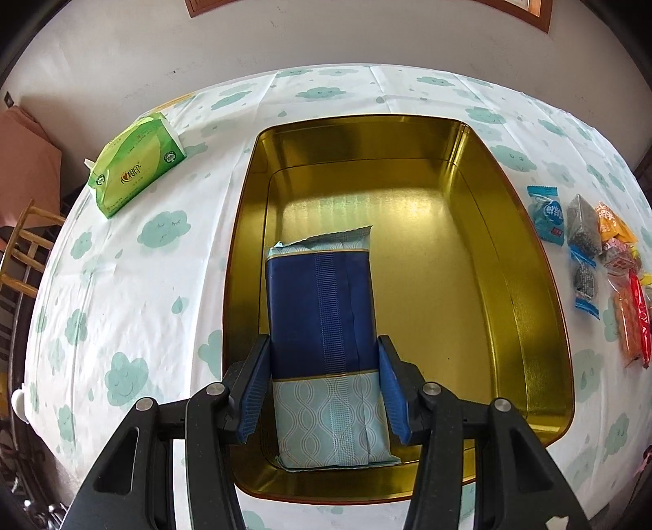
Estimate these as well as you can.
### Can you tell how far the bench at (122,285) is from the camera?
0.185 m

### Pixel (179,385) or the gold tin at (530,326): which one is nearer the camera?
the gold tin at (530,326)

### What is the depth value of the blue packet at (322,322)?
0.109 m

### How much distance separates the camera from pixel (307,250)?
0.121 m

